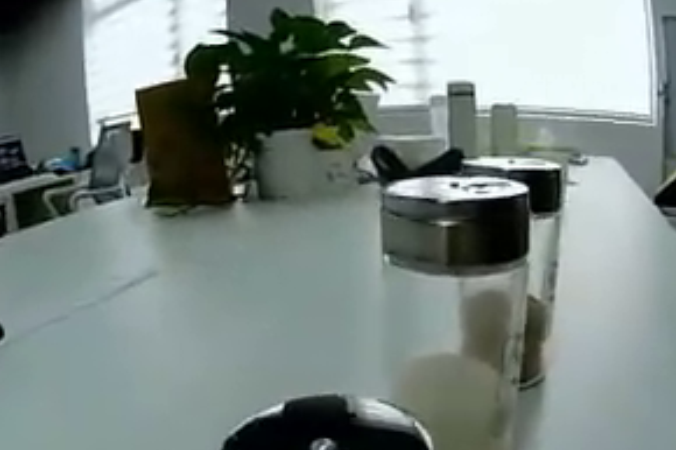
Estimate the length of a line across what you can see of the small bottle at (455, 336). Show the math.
True size ≈ 4.9 cm
Opposite edges: (385, 336), (520, 336)
Size in pixels = 520 - 385 = 135 px
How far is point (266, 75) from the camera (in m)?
0.79
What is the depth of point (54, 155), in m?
4.09
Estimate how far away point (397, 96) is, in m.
2.38
